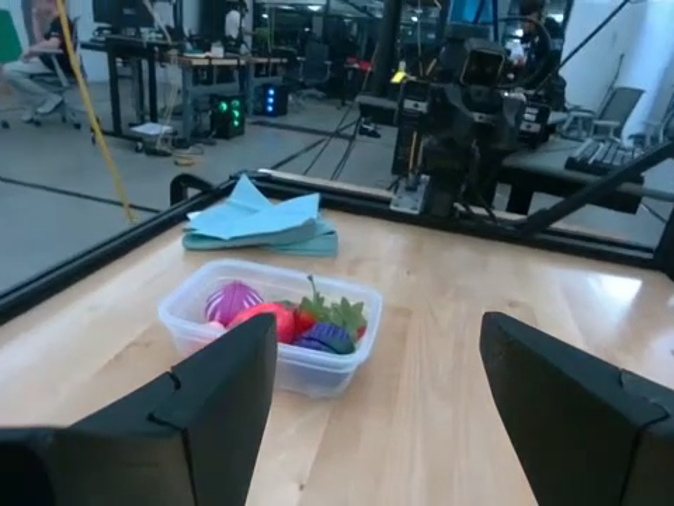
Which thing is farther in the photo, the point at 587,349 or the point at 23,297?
the point at 587,349

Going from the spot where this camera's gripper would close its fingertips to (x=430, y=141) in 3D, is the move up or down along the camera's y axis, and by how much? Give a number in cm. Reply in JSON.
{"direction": "up", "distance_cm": 19.7}

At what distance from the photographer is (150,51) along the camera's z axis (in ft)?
13.338

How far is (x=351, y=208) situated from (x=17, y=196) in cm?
299.7

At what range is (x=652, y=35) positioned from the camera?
4.083m

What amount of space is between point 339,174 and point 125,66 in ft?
8.120

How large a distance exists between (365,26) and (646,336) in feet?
17.670

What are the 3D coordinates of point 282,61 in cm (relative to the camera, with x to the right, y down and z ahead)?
(-60.4, -214.2, 509.2)

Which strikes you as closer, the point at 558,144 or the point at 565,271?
the point at 565,271

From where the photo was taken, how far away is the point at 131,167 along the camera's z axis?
3638mm

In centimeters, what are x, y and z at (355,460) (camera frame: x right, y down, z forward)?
(1.3, 14.2, 31.0)

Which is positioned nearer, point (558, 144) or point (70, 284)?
point (70, 284)

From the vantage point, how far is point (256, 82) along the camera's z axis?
5.079 m

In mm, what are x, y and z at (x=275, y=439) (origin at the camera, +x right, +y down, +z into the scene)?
(-43, 132, 321)

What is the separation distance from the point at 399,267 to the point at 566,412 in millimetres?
536

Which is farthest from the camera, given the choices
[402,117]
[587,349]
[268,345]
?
[402,117]

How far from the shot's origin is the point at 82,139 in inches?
171.39

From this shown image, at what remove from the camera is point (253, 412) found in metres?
0.086

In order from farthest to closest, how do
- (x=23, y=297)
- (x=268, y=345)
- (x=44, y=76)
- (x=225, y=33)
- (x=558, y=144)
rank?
(x=225, y=33)
(x=44, y=76)
(x=558, y=144)
(x=23, y=297)
(x=268, y=345)

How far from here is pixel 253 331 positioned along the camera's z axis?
9.3cm

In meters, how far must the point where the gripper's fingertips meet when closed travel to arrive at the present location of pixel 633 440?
0.058

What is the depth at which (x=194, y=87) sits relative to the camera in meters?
4.408

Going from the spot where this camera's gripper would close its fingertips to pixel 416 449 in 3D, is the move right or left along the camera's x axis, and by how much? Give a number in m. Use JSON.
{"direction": "right", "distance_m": 0.046}

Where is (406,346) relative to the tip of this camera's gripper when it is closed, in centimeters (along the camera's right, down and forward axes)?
(5.7, 7.1, 33.3)

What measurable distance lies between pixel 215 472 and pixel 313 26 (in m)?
5.687

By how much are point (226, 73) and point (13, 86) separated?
6.216ft

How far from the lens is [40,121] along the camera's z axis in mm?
4591
